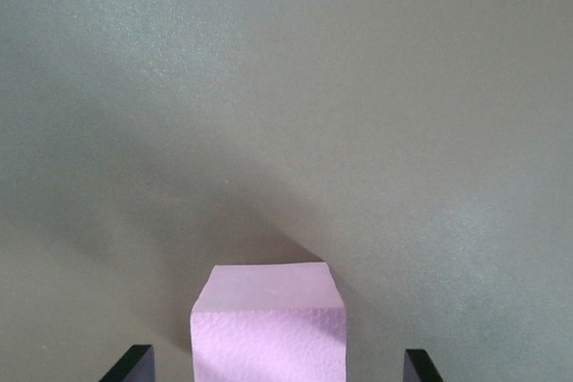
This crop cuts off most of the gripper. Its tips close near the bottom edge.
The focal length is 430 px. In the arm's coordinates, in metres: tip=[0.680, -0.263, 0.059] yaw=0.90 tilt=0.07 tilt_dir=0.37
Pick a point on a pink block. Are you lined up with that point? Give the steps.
Pink block: at (271, 374)
Spot straight below the gripper: (279, 369)
Error right in the picture ≈ -0.003 m
Error up in the picture ≈ 0.000 m
Picture right, in the arm's axes = (cos(yaw), sin(yaw)) = (cos(0.90), sin(0.90)) = (0.622, 0.783)
Picture up, in the arm's axes = (-sin(yaw), cos(yaw)) = (-0.783, 0.622)
Move = error right * picture right + error up * picture up = -0.003 * (0.622, 0.783) + 0.000 * (-0.783, 0.622) = (-0.002, -0.002) m
Goal = tip + move = (0.680, -0.263) + (-0.002, -0.002) = (0.678, -0.265) m
Distance to move = sqrt((-0.002)^2 + (-0.002)^2) = 0.003 m
Lined up (within 0.02 m)? 0.003 < 0.02, so yes
